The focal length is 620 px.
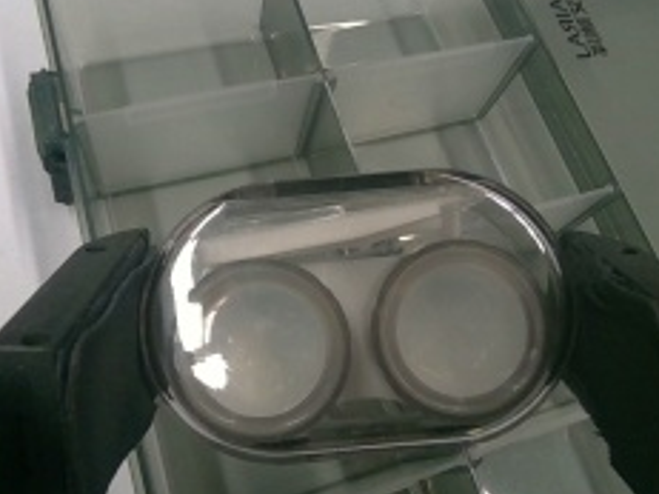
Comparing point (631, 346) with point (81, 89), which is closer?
point (631, 346)

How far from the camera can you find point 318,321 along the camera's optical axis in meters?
0.077

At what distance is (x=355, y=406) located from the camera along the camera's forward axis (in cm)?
7.8

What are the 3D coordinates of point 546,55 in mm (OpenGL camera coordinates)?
(61, 54, -175)

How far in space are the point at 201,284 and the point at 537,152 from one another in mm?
159

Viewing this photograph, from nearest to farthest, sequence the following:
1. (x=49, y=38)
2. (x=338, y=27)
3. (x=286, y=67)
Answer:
(x=49, y=38) < (x=286, y=67) < (x=338, y=27)

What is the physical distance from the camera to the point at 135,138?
15.4 cm

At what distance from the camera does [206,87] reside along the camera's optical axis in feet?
0.648

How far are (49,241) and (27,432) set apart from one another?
12.3 centimetres

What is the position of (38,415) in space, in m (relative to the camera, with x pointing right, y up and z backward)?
(-0.029, -0.017, -0.061)

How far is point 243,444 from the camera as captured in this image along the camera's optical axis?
0.247ft

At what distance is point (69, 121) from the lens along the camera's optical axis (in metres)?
0.141

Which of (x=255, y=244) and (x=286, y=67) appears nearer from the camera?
(x=255, y=244)

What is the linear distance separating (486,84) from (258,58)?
0.243 ft

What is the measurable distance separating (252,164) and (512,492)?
118mm

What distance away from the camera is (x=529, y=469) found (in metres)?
0.174

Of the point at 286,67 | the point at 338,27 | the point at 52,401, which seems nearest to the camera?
the point at 52,401

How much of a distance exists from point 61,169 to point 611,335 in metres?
0.133

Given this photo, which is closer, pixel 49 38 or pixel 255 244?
pixel 255 244

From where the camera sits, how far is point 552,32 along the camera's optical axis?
0.209m

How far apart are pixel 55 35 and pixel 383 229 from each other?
113mm

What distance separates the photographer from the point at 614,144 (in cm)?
20.4

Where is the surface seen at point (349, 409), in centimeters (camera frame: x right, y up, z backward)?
(0.2, -2.0, -7.7)
